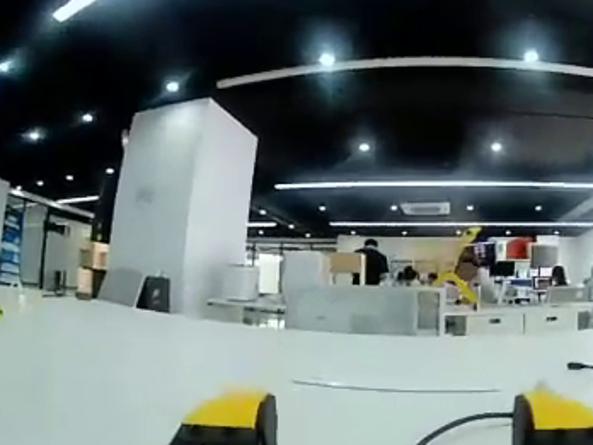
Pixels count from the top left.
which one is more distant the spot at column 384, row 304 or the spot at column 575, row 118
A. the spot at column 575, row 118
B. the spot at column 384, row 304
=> A
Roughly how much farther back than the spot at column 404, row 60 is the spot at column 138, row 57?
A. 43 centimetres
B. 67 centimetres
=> B
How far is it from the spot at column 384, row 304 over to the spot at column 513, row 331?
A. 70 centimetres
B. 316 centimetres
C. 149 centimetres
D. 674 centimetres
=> C
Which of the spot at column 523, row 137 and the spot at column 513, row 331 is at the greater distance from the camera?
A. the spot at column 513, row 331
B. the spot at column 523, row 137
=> B
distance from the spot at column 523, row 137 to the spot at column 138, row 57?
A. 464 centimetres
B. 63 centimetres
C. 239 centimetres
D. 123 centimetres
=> A
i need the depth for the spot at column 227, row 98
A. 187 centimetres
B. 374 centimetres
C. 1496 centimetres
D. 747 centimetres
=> B
